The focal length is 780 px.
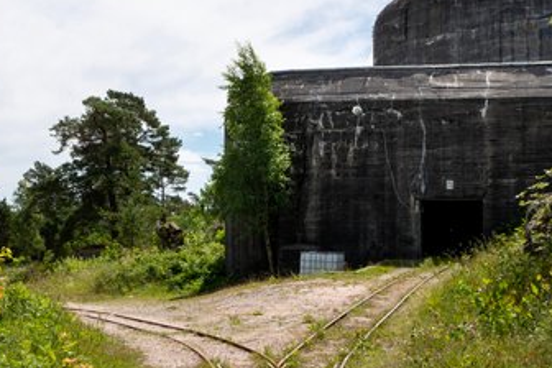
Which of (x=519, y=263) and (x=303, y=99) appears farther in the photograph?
(x=303, y=99)

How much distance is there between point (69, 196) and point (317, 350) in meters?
35.1

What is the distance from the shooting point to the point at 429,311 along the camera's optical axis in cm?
1647

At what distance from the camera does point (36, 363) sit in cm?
994

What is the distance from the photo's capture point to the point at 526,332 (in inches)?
468

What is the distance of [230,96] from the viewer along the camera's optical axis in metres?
29.3

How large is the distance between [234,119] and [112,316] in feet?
33.3

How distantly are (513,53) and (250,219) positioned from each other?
1764 centimetres

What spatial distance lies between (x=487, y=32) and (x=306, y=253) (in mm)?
17464

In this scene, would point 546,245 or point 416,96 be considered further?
point 416,96

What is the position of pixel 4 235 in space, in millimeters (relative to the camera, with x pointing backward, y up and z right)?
(-49740, -3389, -17845)

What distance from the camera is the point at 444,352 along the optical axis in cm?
1240

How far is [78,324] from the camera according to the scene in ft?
54.4

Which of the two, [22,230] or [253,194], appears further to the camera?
[22,230]

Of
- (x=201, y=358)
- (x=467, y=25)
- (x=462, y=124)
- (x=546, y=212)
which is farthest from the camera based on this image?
(x=467, y=25)

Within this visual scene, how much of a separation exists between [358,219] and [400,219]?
58.0 inches

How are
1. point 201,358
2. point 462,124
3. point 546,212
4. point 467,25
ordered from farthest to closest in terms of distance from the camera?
point 467,25
point 462,124
point 546,212
point 201,358

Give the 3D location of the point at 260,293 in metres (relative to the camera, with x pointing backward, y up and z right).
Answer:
(-23.36, -3.30, -0.49)

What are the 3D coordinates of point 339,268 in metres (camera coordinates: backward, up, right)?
(-28.44, -3.09, 2.26)

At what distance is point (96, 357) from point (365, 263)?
52.9ft

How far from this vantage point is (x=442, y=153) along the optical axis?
92.7ft

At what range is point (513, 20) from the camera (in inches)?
1541

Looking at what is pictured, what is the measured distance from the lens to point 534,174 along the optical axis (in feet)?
90.0
